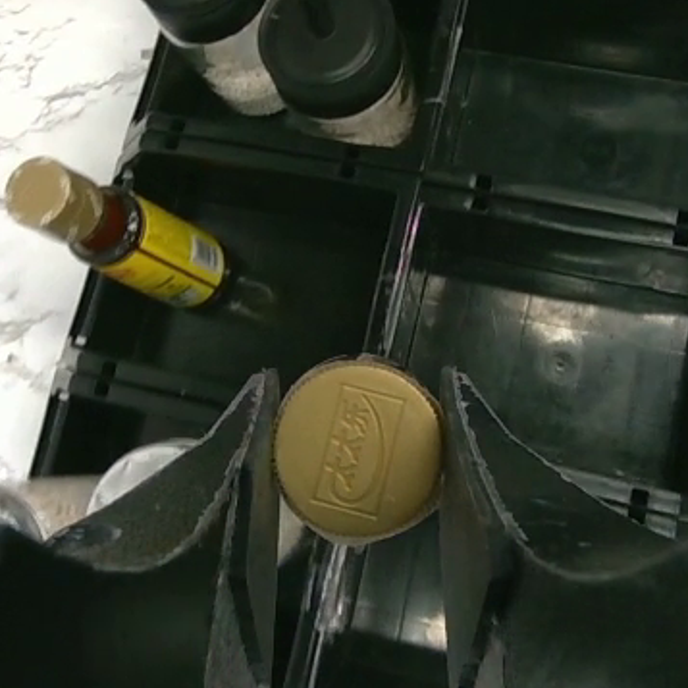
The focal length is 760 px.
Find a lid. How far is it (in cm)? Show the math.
Position in the image: (330, 37)
Edge pixels: (261, 41), (399, 41)
Apparent span = 399 − 261 = 138 px
True span ≈ 6.1 cm
Distance from the camera = focal length × true span / apparent span = 760 × 6.1 / 138 = 33.6 cm
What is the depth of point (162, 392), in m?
0.342
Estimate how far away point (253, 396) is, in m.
0.127
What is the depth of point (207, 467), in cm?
9.7
